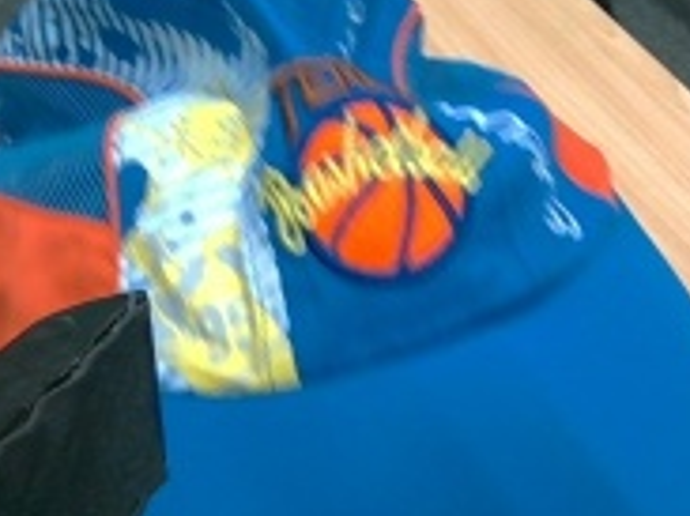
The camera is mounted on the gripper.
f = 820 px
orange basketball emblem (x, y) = (386, 212)
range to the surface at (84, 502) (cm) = 8.0
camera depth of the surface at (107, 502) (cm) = 8.5
